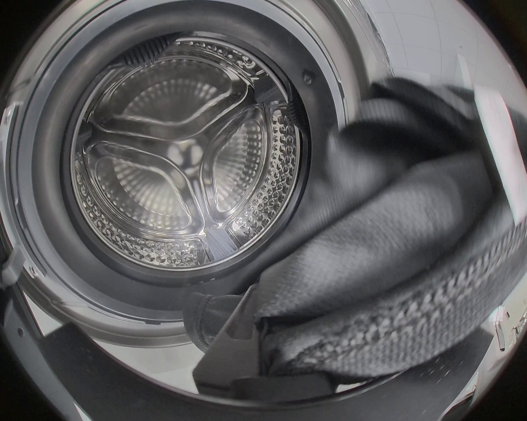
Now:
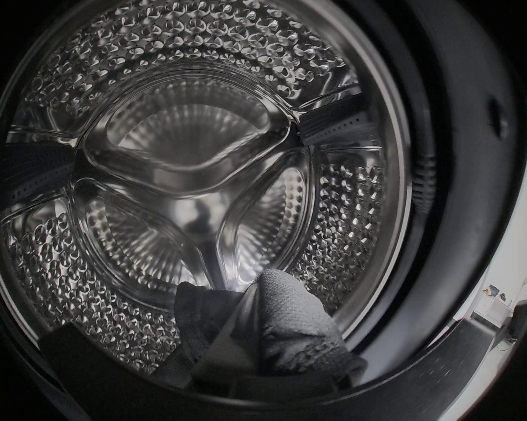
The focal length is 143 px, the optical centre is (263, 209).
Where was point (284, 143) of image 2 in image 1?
[243, 102]
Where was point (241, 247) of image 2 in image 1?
[216, 178]
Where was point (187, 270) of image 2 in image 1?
[178, 201]
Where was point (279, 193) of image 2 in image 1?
[241, 138]
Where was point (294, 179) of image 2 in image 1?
[252, 127]
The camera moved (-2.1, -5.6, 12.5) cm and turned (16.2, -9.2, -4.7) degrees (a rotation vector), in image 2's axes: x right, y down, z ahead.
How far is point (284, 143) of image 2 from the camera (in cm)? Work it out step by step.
In image 1: (243, 102)
Lens distortion: too large to triangulate
Depth ~ 27.4 cm
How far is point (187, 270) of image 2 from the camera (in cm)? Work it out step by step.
In image 1: (178, 201)
Lens distortion: too large to triangulate
Depth ~ 24.9 cm
